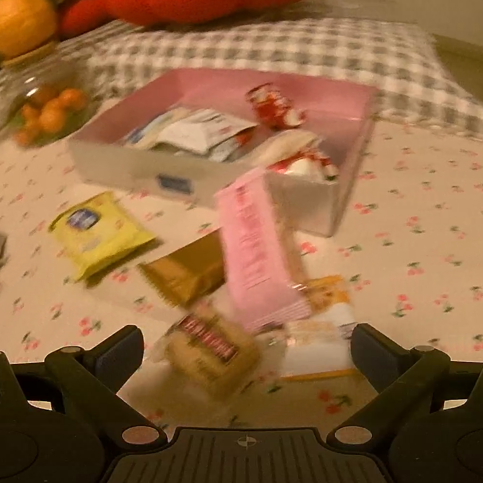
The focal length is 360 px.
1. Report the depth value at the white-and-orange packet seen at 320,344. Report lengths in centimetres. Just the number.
17.7
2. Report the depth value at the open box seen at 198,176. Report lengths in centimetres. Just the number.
26.1
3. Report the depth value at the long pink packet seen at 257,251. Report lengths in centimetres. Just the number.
19.3
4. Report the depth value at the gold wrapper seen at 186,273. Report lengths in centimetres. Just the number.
21.3
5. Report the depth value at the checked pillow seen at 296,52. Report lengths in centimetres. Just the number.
39.8
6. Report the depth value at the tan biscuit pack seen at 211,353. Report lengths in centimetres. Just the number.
17.1
